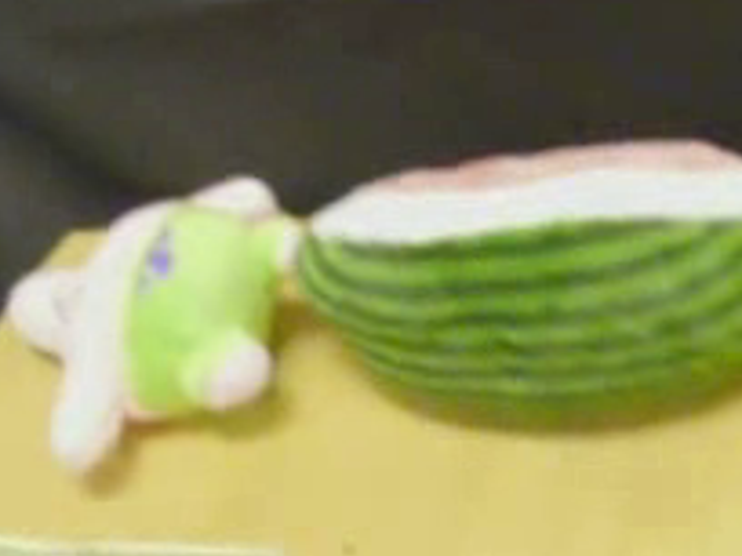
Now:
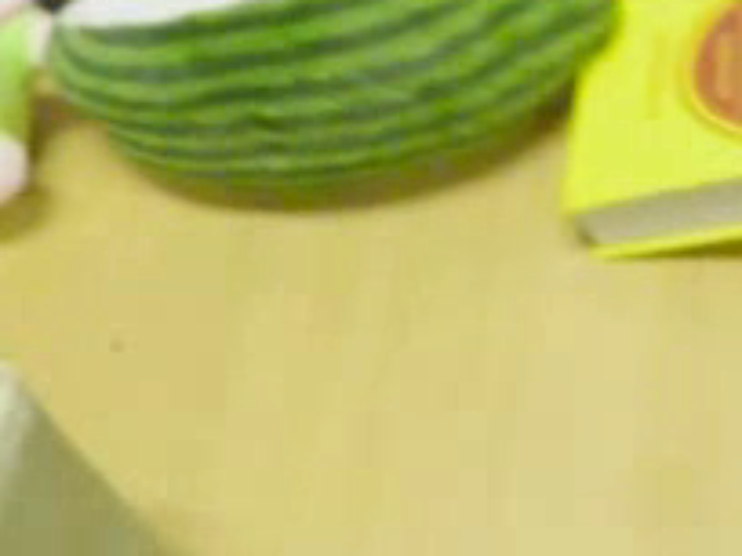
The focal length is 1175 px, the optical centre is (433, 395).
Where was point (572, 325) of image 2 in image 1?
out of view
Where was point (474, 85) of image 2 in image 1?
[711, 323]
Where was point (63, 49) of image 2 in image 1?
[315, 258]
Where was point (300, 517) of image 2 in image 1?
out of view
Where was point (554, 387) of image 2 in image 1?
out of view
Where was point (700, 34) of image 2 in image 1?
out of view
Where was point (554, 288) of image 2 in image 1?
out of view
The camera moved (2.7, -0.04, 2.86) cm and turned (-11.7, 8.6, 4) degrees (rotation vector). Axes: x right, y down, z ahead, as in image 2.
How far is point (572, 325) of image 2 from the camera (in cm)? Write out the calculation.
Same point in image 1: out of view, so can't triangulate
Estimated depth ≈ 53.3 cm
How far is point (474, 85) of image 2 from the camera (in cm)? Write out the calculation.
Same point in image 1: (711, 323)
Lens distortion: too large to triangulate
Estimated depth ≈ 53.0 cm
